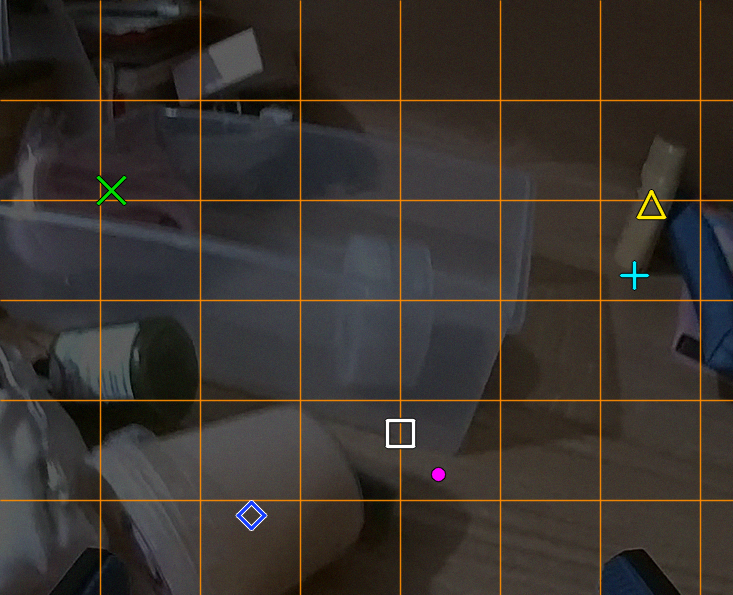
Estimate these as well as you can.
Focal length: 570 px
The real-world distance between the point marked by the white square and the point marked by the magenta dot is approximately 0.9 inches.
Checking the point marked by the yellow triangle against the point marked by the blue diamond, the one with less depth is the point marked by the blue diamond.
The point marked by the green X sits 11.5 inches from the camera.
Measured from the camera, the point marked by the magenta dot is 8.8 inches away.
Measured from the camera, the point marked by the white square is 9.3 inches away.
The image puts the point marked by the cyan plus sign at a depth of 15.7 inches.
